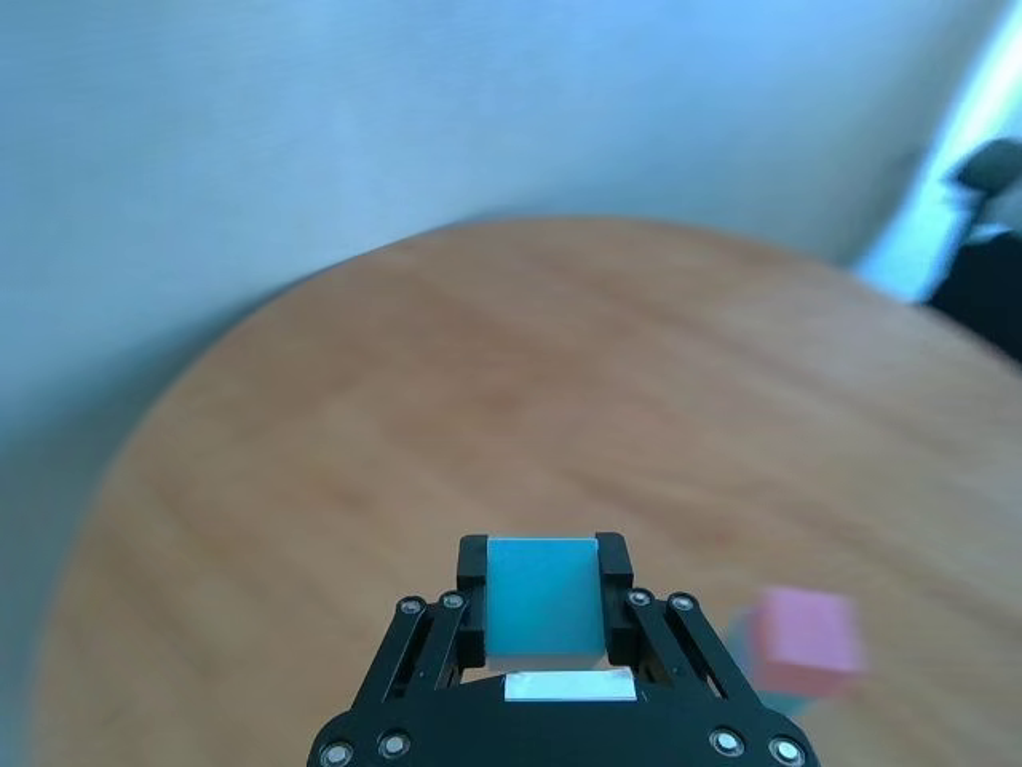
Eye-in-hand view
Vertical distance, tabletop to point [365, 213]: 33 mm
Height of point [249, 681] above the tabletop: 0 mm
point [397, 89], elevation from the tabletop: 119 mm
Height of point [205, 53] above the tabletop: 164 mm
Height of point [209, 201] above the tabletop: 78 mm
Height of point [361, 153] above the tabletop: 80 mm
